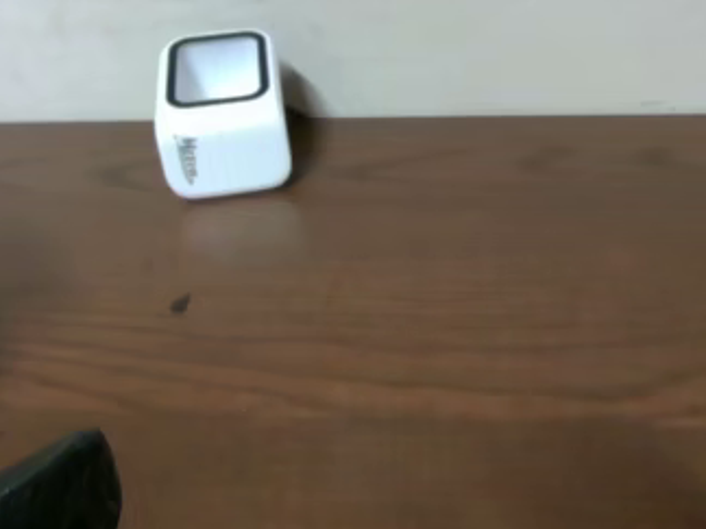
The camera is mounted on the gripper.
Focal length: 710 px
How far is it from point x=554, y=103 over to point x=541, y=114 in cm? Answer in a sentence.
The Euclidean distance from point x=554, y=103 to point x=541, y=114 measures 1.5 cm.
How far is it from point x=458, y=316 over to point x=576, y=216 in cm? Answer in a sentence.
The Euclidean distance from point x=458, y=316 to point x=576, y=216 measures 12.3 cm.
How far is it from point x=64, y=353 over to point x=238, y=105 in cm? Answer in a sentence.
The Euclidean distance from point x=64, y=353 to point x=238, y=105 measures 19.5 cm.
